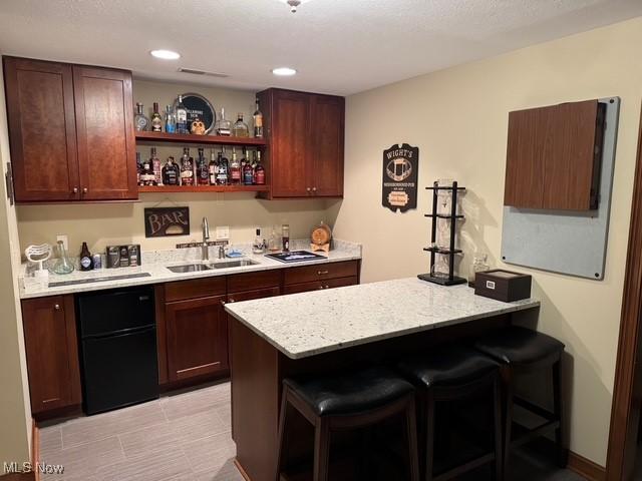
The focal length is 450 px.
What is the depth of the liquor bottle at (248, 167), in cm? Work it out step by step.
Edge pixels: (246, 149), (248, 185)
True span ≈ 30.5 cm
Span in pixels = sqrt((248 - 246)^2 + (185 - 149)^2) = 36 px
Depth = focal length * true span / span in pixels = 450 * 30.5 / 36 = 381.2 cm
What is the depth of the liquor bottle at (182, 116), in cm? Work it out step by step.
Edge pixels: (180, 95), (182, 133)
True span ≈ 30.2 cm
Span in pixels = sqrt((182 - 180)^2 + (133 - 95)^2) = 38 px
Depth = focal length * true span / span in pixels = 450 * 30.2 / 38 = 357.6 cm
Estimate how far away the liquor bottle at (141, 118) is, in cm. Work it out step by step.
Edge pixels: (139, 102), (141, 131)
True span ≈ 22.0 cm
Span in pixels = sqrt((141 - 139)^2 + (131 - 102)^2) = 29 px
Depth = focal length * true span / span in pixels = 450 * 22.0 / 29 = 341.4 cm
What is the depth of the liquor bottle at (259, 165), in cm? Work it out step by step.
Edge pixels: (258, 150), (260, 184)
True span ≈ 29.7 cm
Span in pixels = sqrt((260 - 258)^2 + (184 - 150)^2) = 34 px
Depth = focal length * true span / span in pixels = 450 * 29.7 / 34 = 393.1 cm
